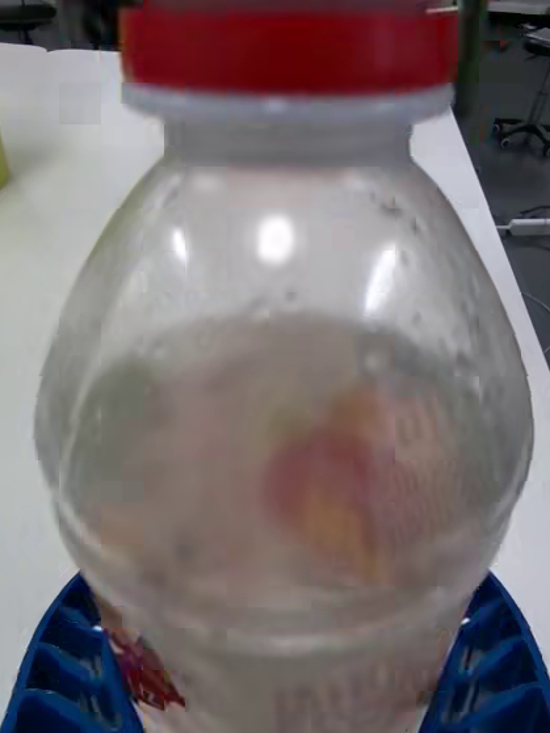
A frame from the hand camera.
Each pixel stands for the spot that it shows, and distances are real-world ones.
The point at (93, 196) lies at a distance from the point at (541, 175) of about 262 cm.
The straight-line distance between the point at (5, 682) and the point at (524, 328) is 32 cm.
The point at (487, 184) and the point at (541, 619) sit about 257 cm from each other.
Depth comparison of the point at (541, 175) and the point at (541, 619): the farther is the point at (541, 175).
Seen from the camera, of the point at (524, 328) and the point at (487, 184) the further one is the point at (487, 184).
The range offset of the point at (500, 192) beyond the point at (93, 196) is 190 cm.
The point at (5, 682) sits 18 cm from the camera.
